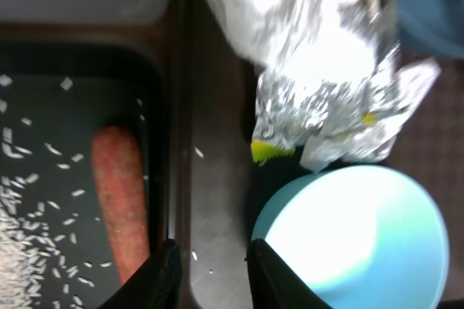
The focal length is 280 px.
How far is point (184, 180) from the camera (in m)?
0.181
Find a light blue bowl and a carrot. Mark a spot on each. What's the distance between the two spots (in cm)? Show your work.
Light blue bowl: pixel (351, 222), depth ≈ 19.5 cm
Carrot: pixel (116, 151), depth ≈ 14.9 cm
Offset in the image plane ≈ 15.6 cm
Depth offset = 19.5 - 14.9 = 4.6 cm
Distance = √(offset in the image plane² + depth offset²) = √(15.6² + 4.6²) = 16.3 cm
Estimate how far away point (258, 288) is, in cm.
7.4
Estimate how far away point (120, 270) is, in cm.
16.2
